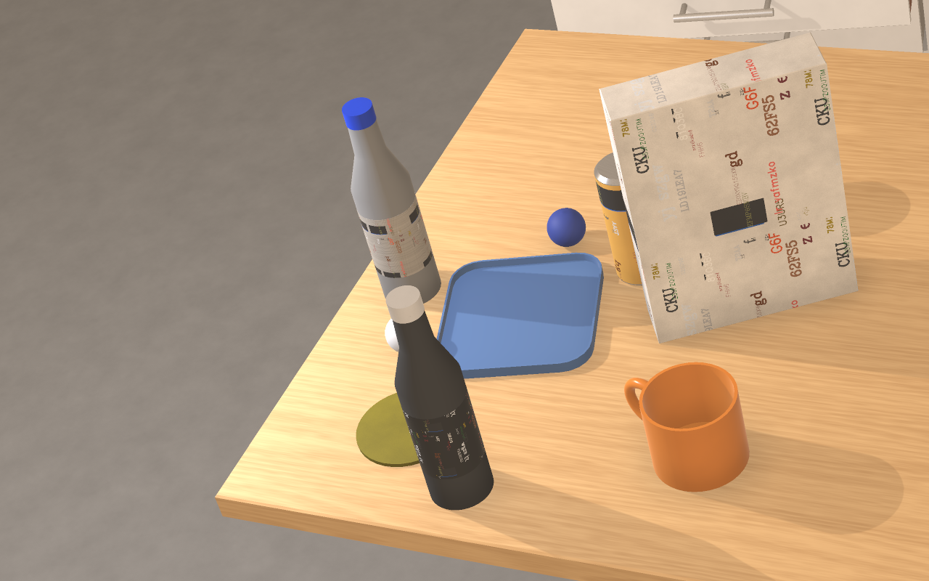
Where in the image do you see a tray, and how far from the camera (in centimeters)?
(522, 314), 216.3 centimeters

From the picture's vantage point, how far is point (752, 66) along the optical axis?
194.0 cm

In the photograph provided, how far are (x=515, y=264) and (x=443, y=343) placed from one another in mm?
127

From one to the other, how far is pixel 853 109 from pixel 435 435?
663mm

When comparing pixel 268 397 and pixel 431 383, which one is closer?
pixel 431 383

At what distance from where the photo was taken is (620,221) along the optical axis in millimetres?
2109

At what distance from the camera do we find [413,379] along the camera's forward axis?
1888 millimetres

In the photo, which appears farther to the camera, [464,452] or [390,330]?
[390,330]

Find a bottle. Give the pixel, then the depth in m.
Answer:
[437, 408], 1.900 m

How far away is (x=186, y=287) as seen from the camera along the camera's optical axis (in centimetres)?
344.7

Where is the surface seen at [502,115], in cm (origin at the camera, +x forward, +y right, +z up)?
(243.8, 4.3, 19.6)

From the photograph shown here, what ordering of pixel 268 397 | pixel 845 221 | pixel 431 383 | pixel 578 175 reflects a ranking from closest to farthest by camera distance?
1. pixel 431 383
2. pixel 845 221
3. pixel 578 175
4. pixel 268 397

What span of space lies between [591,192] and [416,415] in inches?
18.68

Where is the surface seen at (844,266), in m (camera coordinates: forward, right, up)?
(2.064, 0.359, 0.022)

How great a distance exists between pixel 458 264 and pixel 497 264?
46mm

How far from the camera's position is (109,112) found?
3.89 meters

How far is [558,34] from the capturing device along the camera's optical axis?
253.8cm

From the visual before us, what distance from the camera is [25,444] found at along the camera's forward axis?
10.630 feet

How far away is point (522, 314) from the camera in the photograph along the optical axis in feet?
7.10
